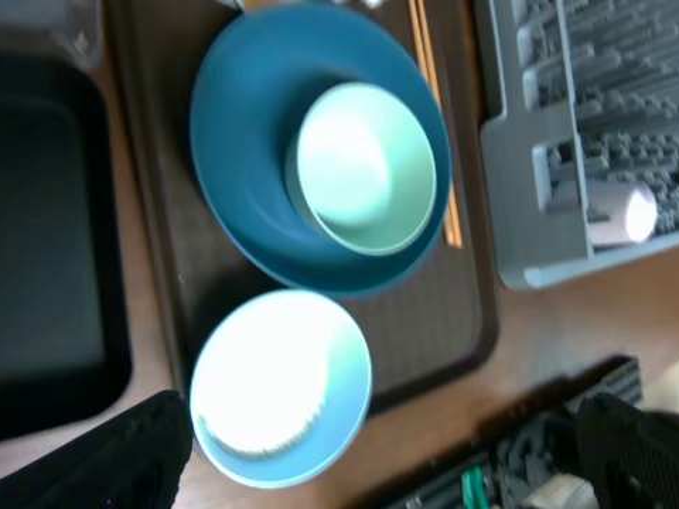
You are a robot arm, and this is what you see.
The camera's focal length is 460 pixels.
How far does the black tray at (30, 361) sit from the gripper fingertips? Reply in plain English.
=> roughly 10 inches
